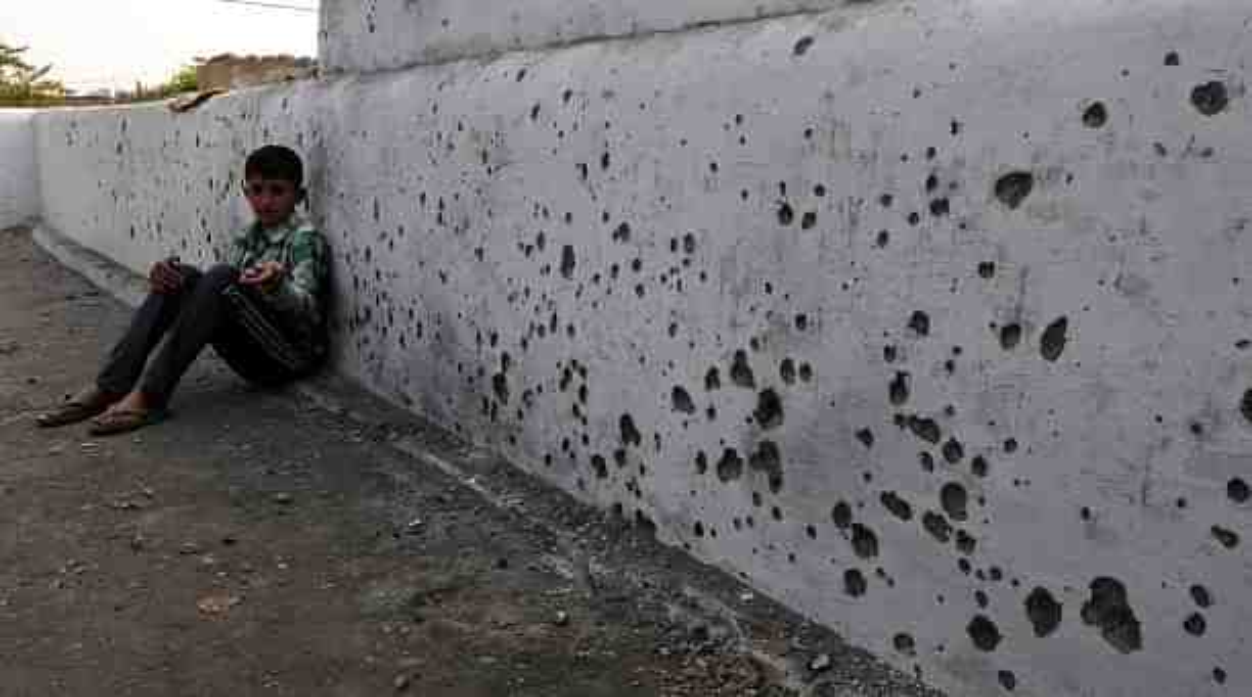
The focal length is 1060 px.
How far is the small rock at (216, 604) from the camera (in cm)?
226.4
